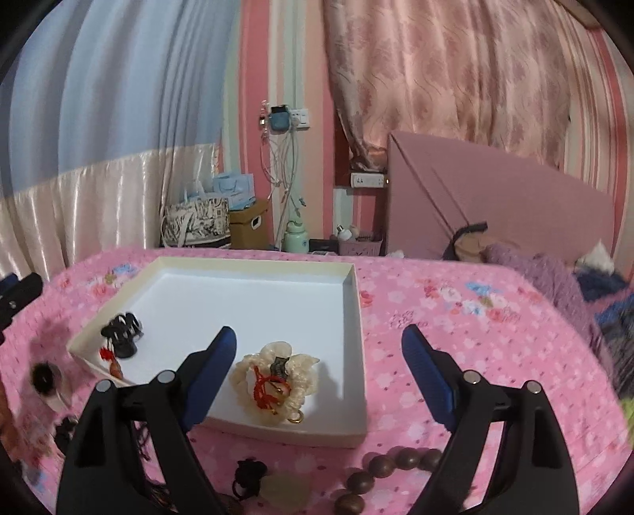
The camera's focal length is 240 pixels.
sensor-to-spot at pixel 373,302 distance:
30.4 centimeters
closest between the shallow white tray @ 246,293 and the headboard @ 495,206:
the shallow white tray
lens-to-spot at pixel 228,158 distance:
102.7 centimeters
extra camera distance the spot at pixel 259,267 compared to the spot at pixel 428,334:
10.7 centimeters
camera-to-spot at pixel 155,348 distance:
22.2 centimeters
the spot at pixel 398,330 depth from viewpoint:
25.4 centimeters
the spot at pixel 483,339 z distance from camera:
22.2 centimeters
